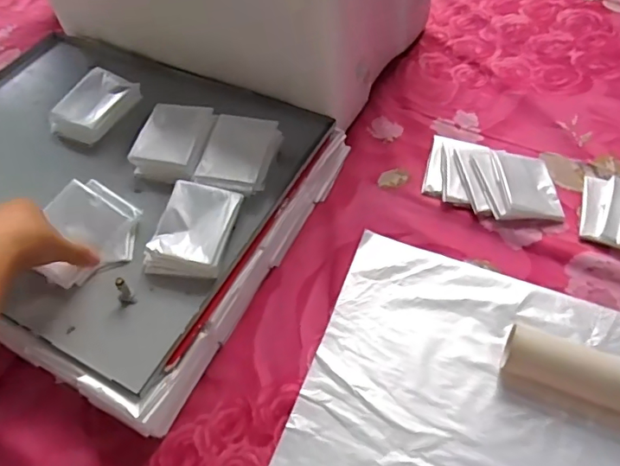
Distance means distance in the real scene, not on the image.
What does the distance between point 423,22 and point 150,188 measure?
43.0 centimetres

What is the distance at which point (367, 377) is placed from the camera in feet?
1.422

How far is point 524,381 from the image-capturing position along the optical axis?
42.0 cm

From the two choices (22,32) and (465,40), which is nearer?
(465,40)

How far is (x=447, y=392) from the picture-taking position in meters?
0.423

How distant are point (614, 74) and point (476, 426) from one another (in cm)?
48.9

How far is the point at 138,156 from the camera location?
1.692ft

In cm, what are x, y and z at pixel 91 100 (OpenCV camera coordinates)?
(-24.5, -14.8, 57.2)

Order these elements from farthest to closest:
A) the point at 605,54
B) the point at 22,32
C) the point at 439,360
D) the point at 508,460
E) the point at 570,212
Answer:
the point at 22,32, the point at 605,54, the point at 570,212, the point at 439,360, the point at 508,460

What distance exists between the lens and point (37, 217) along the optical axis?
0.406m

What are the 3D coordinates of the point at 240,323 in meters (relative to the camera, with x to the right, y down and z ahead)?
(-0.064, 0.084, 0.476)

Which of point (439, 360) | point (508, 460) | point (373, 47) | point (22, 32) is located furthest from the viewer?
point (22, 32)

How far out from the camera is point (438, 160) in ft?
1.828

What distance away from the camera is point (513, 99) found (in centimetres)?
61.5

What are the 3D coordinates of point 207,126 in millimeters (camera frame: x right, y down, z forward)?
(-107, -112, 533)

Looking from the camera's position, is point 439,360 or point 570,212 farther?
point 570,212

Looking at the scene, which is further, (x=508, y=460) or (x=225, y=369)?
(x=225, y=369)

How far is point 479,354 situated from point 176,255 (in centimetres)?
27.7

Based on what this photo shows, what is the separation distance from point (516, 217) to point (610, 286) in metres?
0.105

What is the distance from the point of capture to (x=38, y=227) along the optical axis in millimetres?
397

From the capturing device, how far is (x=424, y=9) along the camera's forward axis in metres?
0.669

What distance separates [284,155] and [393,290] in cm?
18.0

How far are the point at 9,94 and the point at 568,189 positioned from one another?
66.2cm
